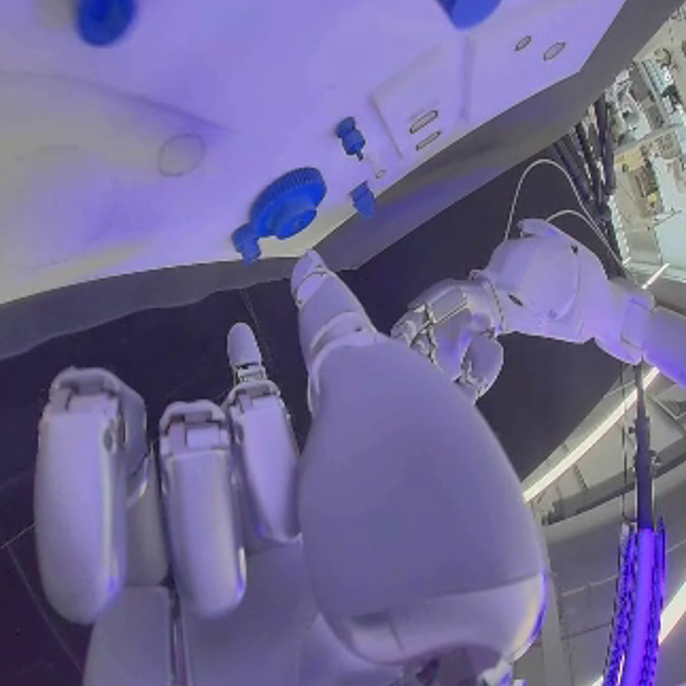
<question>Depth-wise, which is further back, the gear at (285,202) or the surface at (376,49)?</question>
<answer>It would be the gear at (285,202).</answer>
<question>Depth-wise, which is further back, the surface at (219,262) or the surface at (319,151)?</question>
<answer>It would be the surface at (219,262).</answer>
<question>Depth-wise, which is further back, the surface at (200,285) or the surface at (128,289)?</question>
<answer>It would be the surface at (200,285).</answer>
